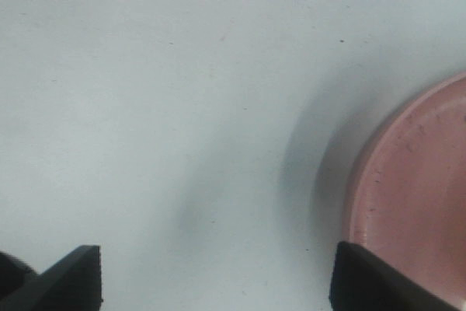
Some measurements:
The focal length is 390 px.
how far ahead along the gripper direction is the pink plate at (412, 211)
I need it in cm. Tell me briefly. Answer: Something like 11.9 centimeters.
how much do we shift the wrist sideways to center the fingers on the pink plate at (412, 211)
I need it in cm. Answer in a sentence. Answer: My estimate is 12.6 centimeters right.
